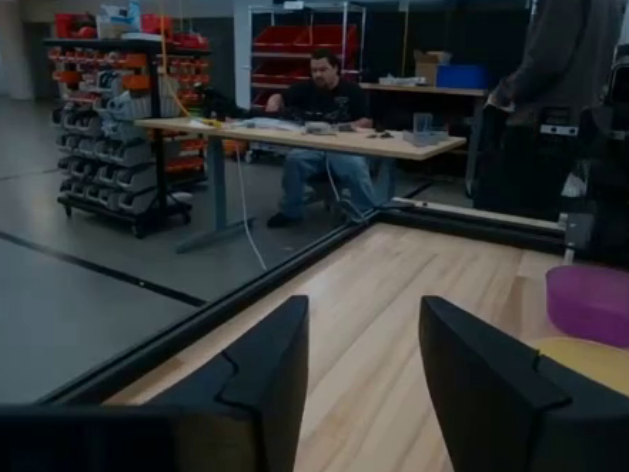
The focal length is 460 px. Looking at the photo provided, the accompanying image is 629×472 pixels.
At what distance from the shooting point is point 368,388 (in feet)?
1.263

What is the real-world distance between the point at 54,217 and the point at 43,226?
0.173 m

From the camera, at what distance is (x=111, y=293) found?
89.33 inches

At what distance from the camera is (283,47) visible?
227.93 inches

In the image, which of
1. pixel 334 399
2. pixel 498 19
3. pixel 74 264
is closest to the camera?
pixel 334 399

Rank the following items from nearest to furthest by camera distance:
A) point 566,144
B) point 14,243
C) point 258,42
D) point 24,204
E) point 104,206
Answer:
point 566,144 < point 14,243 < point 104,206 < point 24,204 < point 258,42

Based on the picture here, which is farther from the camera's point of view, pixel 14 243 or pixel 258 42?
pixel 258 42

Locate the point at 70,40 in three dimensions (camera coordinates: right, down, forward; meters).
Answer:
(-1.605, -1.289, 3.093)

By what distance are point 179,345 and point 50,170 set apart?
4.749 m

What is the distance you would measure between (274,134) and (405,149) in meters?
0.748

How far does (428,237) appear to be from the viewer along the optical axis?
2.520 feet

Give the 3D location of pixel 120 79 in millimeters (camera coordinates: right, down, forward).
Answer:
(-1239, -1005, 3000)

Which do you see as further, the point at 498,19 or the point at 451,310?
the point at 498,19

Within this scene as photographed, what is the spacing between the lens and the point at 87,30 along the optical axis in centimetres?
330.6

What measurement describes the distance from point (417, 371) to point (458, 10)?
211.11 inches

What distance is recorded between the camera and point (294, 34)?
226.10 inches

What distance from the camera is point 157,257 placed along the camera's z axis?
2709 mm

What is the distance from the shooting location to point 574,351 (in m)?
0.375

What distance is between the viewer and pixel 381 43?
17.846 feet

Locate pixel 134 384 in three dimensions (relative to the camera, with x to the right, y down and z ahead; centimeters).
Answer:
(-14.7, 12.2, 38.2)

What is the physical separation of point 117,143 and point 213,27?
311.8 centimetres

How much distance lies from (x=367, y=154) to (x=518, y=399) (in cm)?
219.9

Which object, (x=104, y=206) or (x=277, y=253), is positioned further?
(x=104, y=206)
